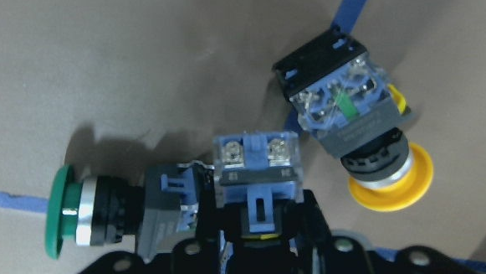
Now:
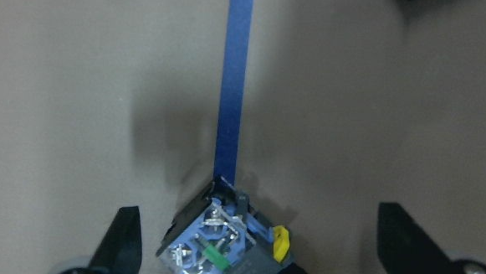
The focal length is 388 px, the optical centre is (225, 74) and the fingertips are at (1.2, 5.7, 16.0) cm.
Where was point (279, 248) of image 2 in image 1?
[400, 102]
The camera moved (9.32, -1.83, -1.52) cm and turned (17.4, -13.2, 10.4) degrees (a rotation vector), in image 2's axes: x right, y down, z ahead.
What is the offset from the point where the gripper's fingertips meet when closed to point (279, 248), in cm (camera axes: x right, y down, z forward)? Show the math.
In image 1: (400, 102)
Lens distortion: small
Without the rotation = (400, 102) rotated by (-17.4, 13.2, -10.4) degrees = (554, 191)
Shift in x = 554 - 279 = 275 px
Pixels from centre = 554 - 225 = 329 px
Depth = (focal length · move right - pixels from centre · move ahead) / shift = (388 · 9.32 - 329 · (-1.52)) / 275 = (3616.16 - (-500.08)) / 275 = 4116.24 / 275 = 15.0 cm
Right of the camera = (x - centre x) · depth / focal length = (279 - 225) · 15.0 / 388 = 2.1 cm
Down from the camera = (y - centre y) · depth / focal length = (248 - 74) · 15.0 / 388 = 6.7 cm
Offset = (right, down, depth) - fingertips = (2.1, 6.7, 15.0) - (1.2, 5.7, 16.0) = (0.9, 1.0, -1.0) cm
Between the fingers? yes
